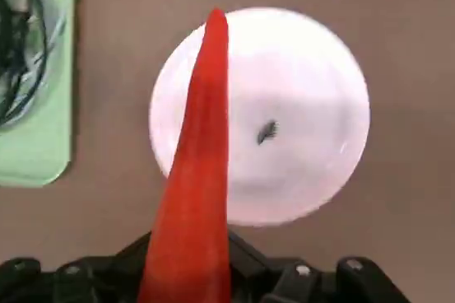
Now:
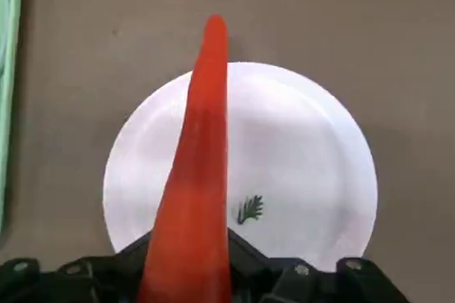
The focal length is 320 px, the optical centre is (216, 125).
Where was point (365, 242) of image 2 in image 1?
[359, 156]
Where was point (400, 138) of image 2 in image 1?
[388, 73]
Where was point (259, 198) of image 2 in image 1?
[273, 125]
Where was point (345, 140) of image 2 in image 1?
[341, 74]
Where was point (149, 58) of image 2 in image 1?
[180, 14]
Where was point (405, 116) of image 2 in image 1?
[392, 54]
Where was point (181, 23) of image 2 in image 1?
out of view
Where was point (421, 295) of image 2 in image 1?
[405, 201]
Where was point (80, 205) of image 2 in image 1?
[129, 136]
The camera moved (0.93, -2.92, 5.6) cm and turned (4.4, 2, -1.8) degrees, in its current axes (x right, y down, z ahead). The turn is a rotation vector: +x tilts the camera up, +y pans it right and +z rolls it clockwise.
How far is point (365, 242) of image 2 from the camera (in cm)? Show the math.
In image 1: (359, 156)
Lens distortion: small
Corrected for the turn = (359, 156) rotated by (-4.4, -2, 1.8) degrees = (346, 185)
Shift in y = 185 - 242 = -57 px
Pixels from centre = 185 - 125 = 60 px
Depth = (focal length * move down - pixels from centre * move ahead) / shift = (320 * (-2.92) - 60 * 5.6) / (-57) = (-934.4 - 336) / (-57) = -1270.4 / (-57) = 22.3 cm
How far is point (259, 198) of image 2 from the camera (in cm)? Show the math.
In image 1: (273, 125)
Lens distortion: small
Corrected for the turn = (273, 125) rotated by (-4.4, -2, 1.8) degrees = (261, 151)
Shift in y = 151 - 198 = -47 px
Pixels from centre = 151 - 125 = 26 px
Depth = (focal length * move down - pixels from centre * move ahead) / shift = (320 * (-2.92) - 26 * 5.6) / (-47) = (-934.4 - 145.6) / (-47) = -1080 / (-47) = 23.0 cm
